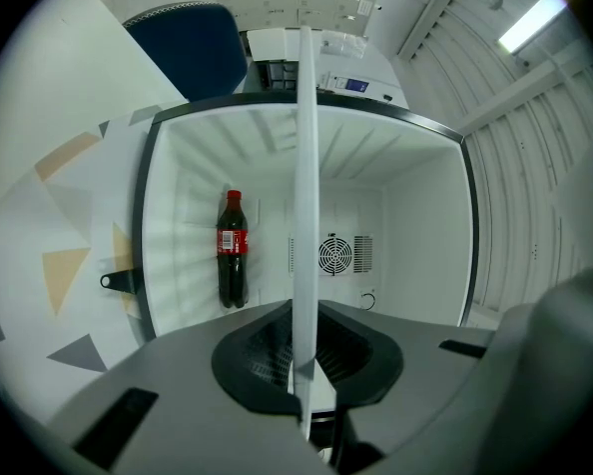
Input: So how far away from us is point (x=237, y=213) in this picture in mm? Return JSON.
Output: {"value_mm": 285}
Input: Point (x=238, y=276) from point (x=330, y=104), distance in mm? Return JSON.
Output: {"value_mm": 306}
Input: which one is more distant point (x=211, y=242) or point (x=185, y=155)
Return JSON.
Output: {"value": "point (x=211, y=242)"}
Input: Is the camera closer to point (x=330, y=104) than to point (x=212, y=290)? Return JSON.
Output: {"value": true}
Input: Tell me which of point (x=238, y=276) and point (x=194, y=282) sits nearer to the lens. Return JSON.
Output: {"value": "point (x=194, y=282)"}
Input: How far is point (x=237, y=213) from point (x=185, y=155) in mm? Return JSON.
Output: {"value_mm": 142}
